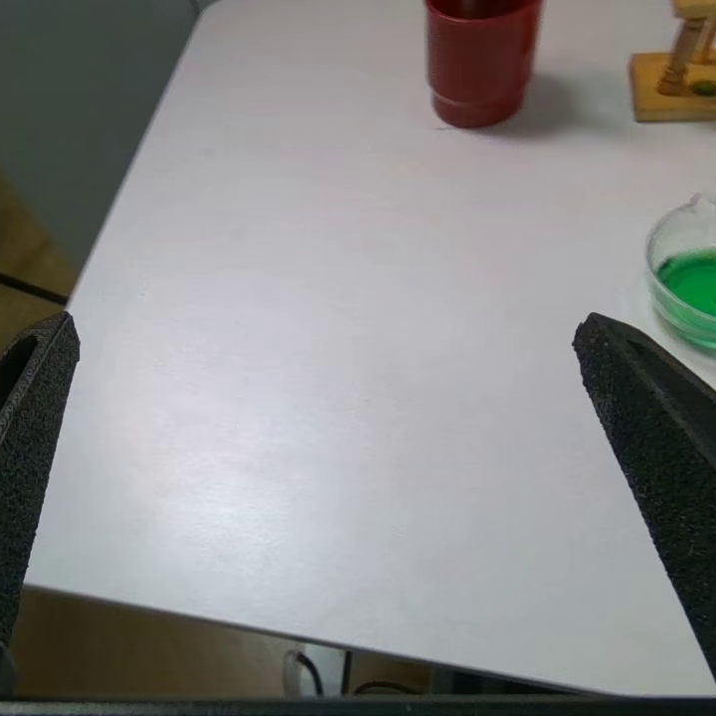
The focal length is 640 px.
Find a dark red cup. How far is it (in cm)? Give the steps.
Position in the image: (481, 31)
Edges: (428, 63), (532, 63)
Size in the image = 532 − 428 = 104 px
Actual size ≈ 7.2 cm
Distance = focal length × actual size / size in the image = 640 × 7.2 / 104 = 44.3 cm
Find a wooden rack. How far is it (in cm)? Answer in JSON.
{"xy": [698, 83], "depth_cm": 45.1}
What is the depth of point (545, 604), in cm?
30.5
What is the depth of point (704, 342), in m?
0.356
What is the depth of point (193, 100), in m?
0.574
